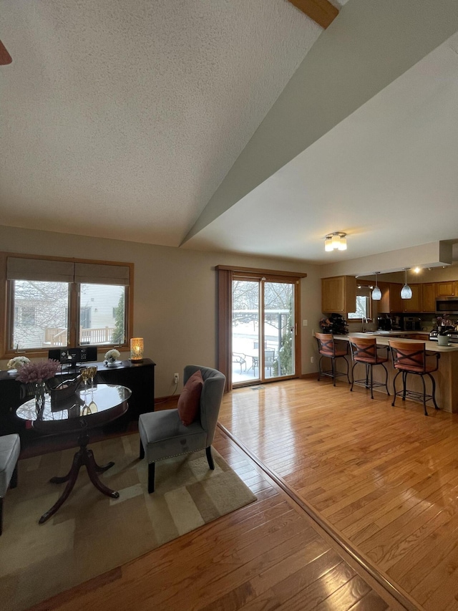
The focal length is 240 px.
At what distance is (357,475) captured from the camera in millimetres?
2057

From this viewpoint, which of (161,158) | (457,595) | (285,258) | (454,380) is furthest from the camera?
(285,258)

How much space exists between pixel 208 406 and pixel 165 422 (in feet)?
1.33

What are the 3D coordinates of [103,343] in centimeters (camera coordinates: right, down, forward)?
(-177, 53, 339)

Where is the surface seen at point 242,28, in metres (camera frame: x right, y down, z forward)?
(0.07, -1.51, 1.32)

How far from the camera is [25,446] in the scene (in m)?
2.54

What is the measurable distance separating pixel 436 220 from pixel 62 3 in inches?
139

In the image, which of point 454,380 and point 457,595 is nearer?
point 457,595

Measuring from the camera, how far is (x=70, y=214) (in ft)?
9.06

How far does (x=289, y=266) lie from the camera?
4.98 metres

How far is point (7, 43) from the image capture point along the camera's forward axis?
1333 mm

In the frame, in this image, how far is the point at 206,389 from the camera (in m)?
2.05

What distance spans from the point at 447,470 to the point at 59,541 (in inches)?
119

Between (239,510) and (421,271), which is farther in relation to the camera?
(421,271)

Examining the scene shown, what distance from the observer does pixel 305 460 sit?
2283 millimetres

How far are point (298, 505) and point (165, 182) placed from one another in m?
2.97

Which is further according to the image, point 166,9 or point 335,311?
point 335,311

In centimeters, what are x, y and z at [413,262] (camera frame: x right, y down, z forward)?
(292, -68, 380)

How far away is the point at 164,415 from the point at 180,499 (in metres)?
0.66

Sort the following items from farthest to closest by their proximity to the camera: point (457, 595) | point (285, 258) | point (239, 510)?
point (285, 258), point (239, 510), point (457, 595)

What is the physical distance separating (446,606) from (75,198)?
3.91 m

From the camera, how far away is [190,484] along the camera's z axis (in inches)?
77.4

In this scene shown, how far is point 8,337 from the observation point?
9.57 feet
